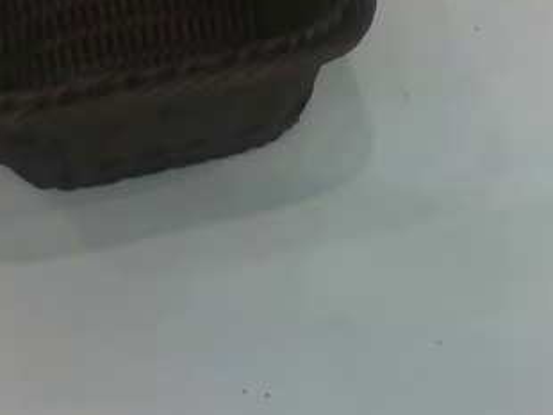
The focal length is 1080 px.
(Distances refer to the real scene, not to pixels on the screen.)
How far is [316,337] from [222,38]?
16.3cm

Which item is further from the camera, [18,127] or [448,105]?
[448,105]

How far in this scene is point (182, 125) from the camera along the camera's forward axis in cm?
45.1

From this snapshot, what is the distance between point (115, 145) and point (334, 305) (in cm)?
11.9

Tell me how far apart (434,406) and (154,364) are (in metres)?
0.121

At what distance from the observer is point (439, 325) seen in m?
0.475

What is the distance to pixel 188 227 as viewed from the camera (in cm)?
50.1

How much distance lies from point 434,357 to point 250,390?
81 mm

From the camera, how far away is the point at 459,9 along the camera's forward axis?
22.60 inches

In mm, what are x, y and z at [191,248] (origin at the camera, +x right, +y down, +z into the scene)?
(-39, 19, 495)

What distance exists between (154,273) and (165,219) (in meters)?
0.028

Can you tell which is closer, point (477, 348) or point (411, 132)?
point (477, 348)

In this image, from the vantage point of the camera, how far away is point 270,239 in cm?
49.8

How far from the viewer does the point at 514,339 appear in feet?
1.548

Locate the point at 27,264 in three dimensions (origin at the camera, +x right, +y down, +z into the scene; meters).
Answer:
(-0.111, 0.026, 0.489)

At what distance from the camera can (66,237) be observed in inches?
19.56

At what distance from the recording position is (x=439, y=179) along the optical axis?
517mm

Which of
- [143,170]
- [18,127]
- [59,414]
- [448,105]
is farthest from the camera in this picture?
[448,105]

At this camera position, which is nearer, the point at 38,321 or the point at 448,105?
the point at 38,321

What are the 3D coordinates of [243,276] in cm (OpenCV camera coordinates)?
(-1.5, 3.1, 48.7)

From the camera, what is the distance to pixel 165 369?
1.519ft

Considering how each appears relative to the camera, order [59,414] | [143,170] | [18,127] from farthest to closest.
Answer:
[143,170]
[59,414]
[18,127]

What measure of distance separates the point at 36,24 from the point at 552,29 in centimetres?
26.2
